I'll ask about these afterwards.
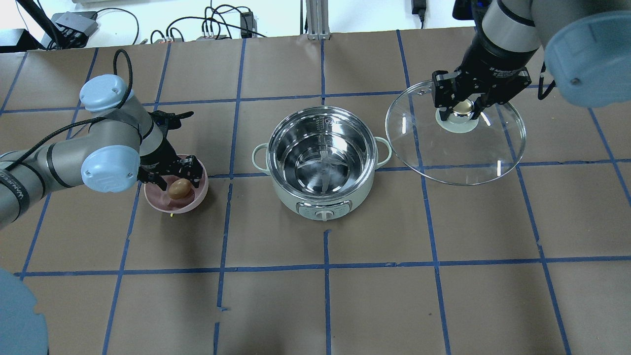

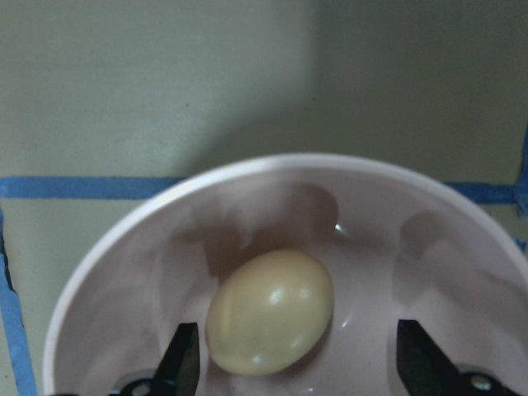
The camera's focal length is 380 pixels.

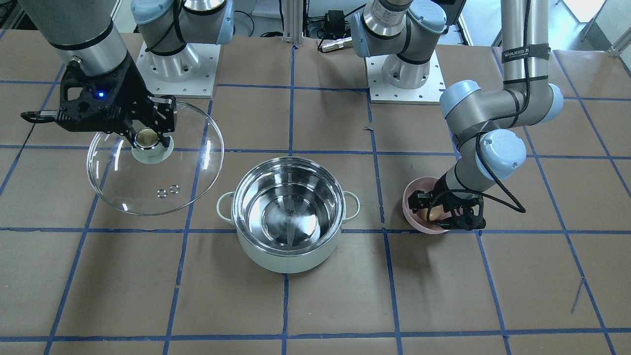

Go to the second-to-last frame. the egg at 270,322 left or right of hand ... left
